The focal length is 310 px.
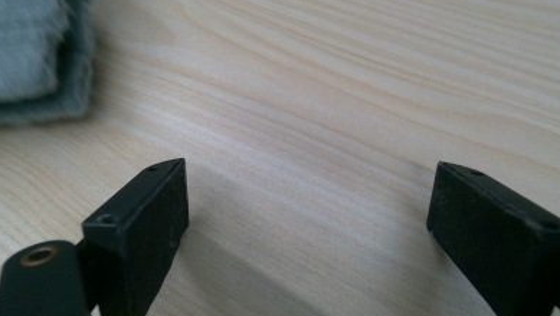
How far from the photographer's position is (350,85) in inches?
5.20

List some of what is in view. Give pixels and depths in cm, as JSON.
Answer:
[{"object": "glove", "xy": [22, 52], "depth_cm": 10.0}]

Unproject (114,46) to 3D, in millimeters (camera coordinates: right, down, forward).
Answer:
(-76, -51, 141)

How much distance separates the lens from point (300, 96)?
129 millimetres

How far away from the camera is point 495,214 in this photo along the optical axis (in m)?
0.067

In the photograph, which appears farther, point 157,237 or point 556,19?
point 556,19

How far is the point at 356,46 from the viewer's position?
0.143 m

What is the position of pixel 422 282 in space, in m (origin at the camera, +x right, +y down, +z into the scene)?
(0.044, 0.038, 0.097)

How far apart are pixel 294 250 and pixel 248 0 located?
0.411 feet

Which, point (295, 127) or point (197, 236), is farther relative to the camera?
point (295, 127)

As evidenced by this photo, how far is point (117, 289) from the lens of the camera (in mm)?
61

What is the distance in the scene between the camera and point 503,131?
0.122 metres

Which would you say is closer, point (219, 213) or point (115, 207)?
point (115, 207)

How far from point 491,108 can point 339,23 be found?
76mm

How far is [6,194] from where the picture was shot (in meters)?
0.107

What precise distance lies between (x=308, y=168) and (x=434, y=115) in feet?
0.186

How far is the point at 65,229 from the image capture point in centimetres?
10.2

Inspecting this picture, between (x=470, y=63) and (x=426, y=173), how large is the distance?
0.062m
